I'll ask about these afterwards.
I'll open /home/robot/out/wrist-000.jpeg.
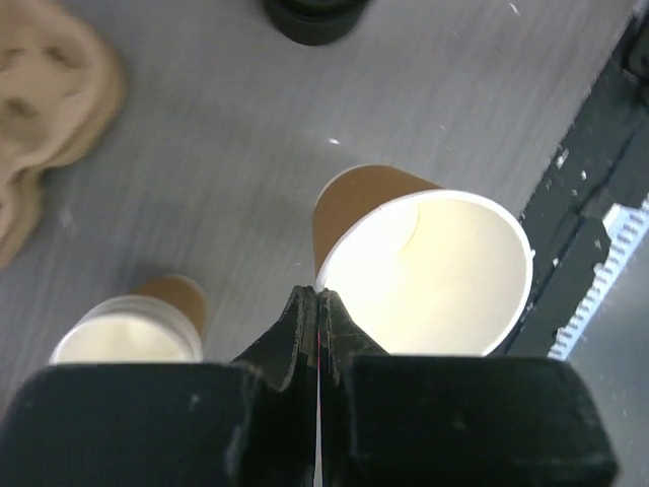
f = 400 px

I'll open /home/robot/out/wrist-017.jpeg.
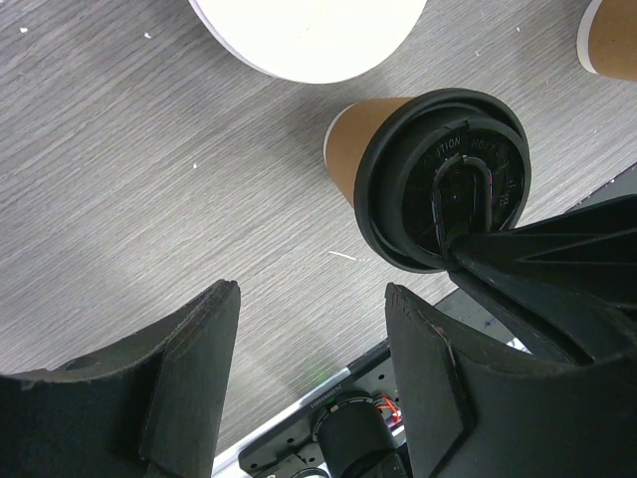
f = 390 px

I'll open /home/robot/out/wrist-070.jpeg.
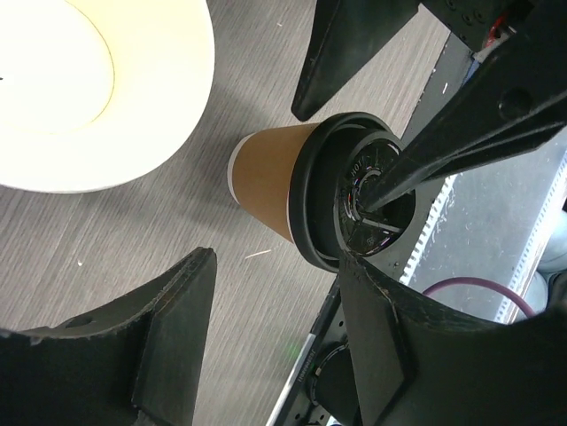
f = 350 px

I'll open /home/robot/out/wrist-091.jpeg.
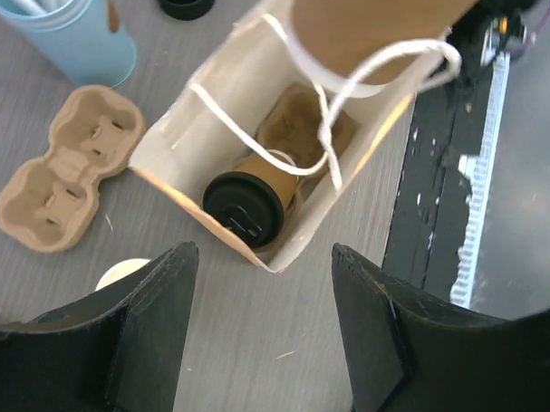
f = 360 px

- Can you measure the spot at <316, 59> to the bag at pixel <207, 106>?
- 4.7 inches
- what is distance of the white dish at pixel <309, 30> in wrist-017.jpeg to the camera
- 8.2 inches
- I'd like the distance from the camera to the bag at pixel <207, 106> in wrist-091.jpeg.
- 10.5 inches
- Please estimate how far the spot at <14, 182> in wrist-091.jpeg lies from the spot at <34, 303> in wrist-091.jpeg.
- 6.3 inches
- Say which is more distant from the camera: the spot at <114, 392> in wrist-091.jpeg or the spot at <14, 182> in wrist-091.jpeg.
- the spot at <14, 182> in wrist-091.jpeg
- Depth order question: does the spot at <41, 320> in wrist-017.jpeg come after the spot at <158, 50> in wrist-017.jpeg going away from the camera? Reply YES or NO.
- YES
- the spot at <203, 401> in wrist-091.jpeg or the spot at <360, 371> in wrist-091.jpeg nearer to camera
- the spot at <360, 371> in wrist-091.jpeg
